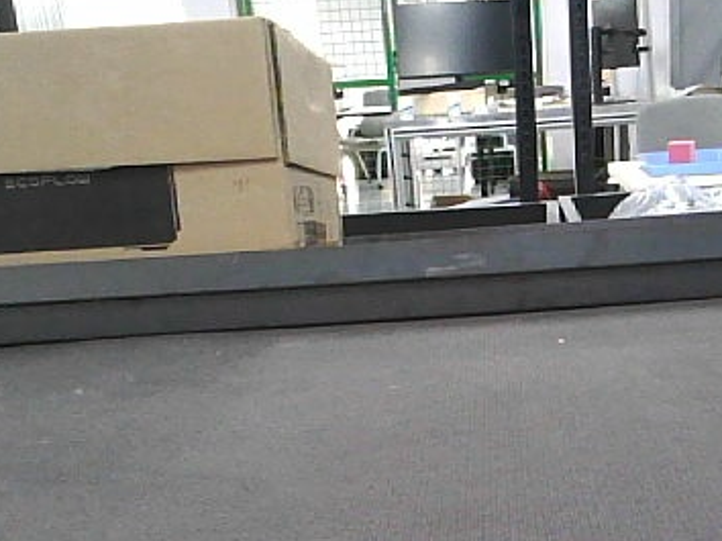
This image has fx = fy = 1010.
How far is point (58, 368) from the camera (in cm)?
91.2
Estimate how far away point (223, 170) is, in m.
0.970
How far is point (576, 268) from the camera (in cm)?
95.5
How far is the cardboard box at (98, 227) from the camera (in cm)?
96.4
